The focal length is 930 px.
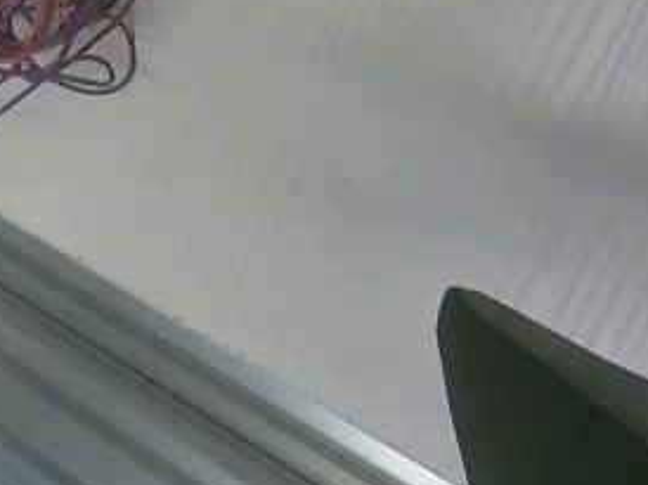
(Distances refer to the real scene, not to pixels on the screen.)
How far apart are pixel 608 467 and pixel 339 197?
19.7cm

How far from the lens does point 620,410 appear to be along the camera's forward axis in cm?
9.8

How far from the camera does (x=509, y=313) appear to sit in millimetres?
131

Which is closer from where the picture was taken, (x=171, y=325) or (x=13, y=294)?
(x=171, y=325)

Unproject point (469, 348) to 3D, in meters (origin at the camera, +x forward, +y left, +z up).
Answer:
(0.141, -0.021, -0.015)

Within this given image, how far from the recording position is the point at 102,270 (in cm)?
32.8

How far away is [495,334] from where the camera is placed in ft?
0.424

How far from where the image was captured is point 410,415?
29.4 centimetres

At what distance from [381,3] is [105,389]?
0.170m

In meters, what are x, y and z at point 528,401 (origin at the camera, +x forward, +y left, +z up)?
(0.118, -0.024, -0.019)

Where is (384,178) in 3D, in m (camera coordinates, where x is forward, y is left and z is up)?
(0.284, -0.018, 0.020)

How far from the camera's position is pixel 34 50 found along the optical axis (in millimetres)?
291

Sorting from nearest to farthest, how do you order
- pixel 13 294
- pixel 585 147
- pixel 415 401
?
pixel 585 147, pixel 415 401, pixel 13 294

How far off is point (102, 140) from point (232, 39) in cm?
6.2

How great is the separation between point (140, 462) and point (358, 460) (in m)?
0.085

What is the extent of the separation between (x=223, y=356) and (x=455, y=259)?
0.087 metres

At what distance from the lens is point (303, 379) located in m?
0.306

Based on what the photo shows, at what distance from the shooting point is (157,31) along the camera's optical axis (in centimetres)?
30.3

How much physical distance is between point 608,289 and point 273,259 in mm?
100

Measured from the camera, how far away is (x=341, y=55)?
28.2 cm

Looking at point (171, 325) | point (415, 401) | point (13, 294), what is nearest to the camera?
point (415, 401)

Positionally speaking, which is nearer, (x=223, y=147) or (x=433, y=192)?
(x=433, y=192)
